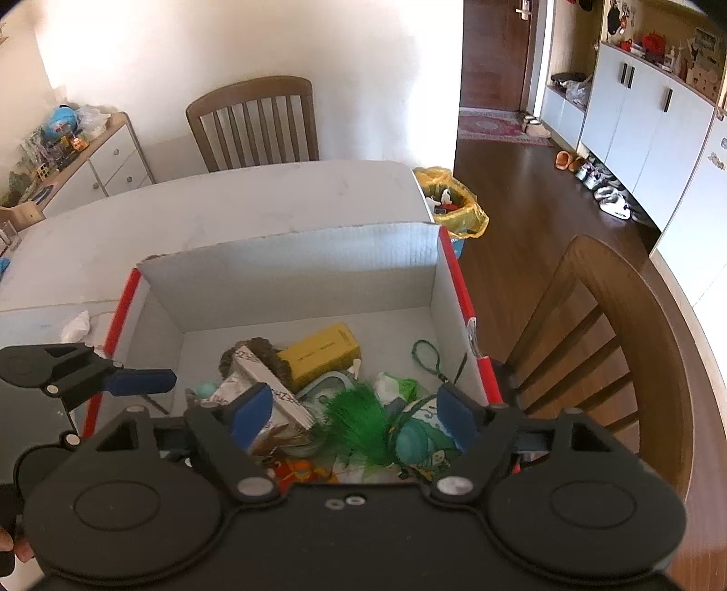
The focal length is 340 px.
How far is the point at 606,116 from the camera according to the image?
1396 millimetres

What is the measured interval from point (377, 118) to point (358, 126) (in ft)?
0.248

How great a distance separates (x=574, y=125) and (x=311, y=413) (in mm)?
2610

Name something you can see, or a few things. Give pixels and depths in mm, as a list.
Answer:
- white marble bench (255,200): 483 mm

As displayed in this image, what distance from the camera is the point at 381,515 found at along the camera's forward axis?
0.050m

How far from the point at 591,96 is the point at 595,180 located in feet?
1.946

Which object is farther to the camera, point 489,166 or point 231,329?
point 489,166

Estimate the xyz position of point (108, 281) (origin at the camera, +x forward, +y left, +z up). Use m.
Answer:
(0.412, 0.377, 0.044)

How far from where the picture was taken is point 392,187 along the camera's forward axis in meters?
0.474

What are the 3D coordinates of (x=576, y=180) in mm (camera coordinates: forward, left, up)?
(1789, -1461, 866)

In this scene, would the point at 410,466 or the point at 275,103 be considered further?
the point at 275,103

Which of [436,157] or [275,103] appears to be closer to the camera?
[275,103]

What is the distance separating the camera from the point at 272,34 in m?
0.808

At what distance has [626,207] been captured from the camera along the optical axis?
146.5cm

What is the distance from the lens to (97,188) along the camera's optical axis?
855 mm

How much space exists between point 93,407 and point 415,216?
1.356 feet

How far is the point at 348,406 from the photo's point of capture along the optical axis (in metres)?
0.229

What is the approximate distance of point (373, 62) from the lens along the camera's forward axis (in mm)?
915
